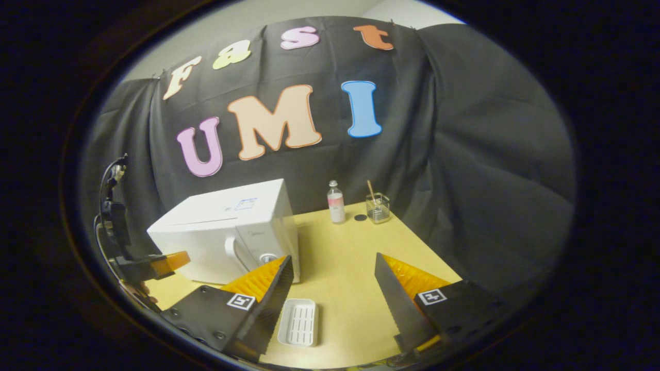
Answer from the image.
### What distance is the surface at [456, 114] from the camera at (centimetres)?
53.8 cm

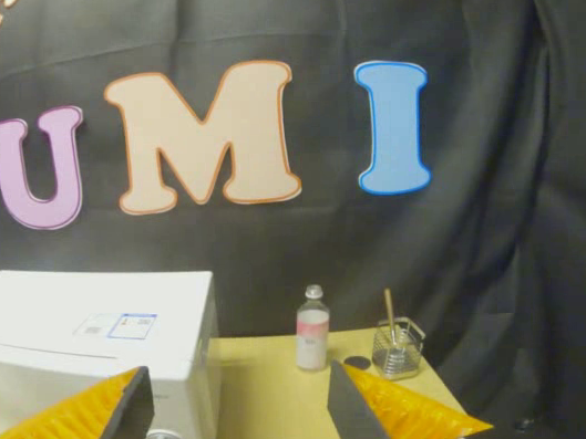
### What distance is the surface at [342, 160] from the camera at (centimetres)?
69.2 cm

